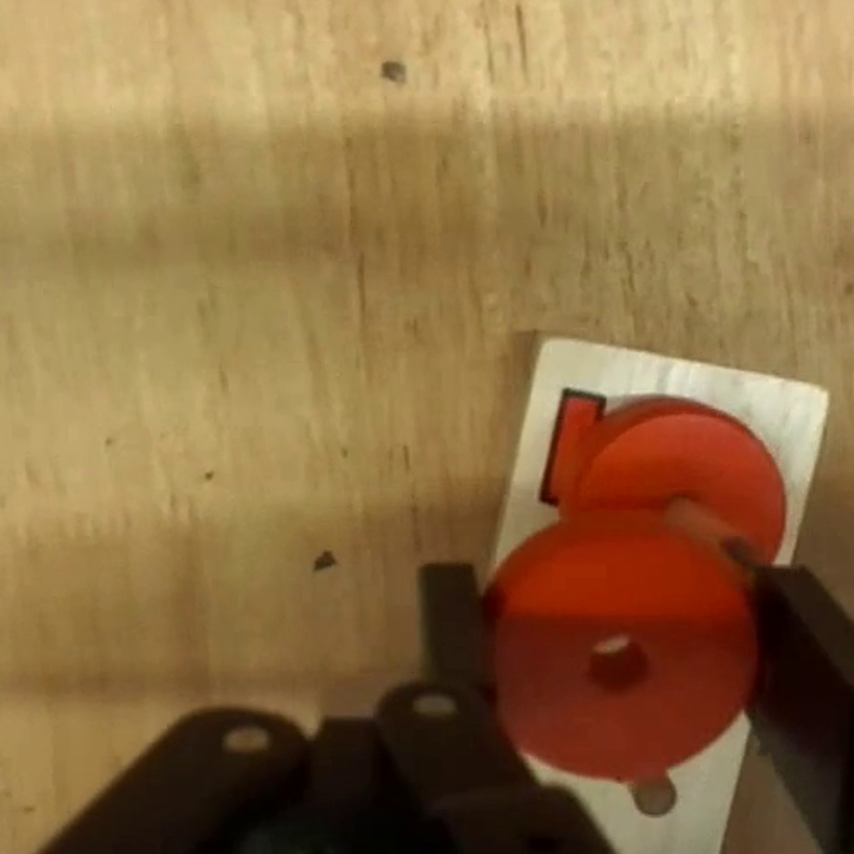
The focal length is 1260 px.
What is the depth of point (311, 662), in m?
0.249
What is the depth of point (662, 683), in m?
0.166
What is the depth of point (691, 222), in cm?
23.4
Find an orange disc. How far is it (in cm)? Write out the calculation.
Pixel: (619, 610)
Opposite edges: (610, 511), (637, 781)
Size in the image = sqrt((637 - 610)**2 + (781 - 511)**2) = 271 px
Real size ~ 3.6 cm
Distance from the camera = focal length * real size / size in the image = 1260 * 3.6 / 271 = 16.7 cm
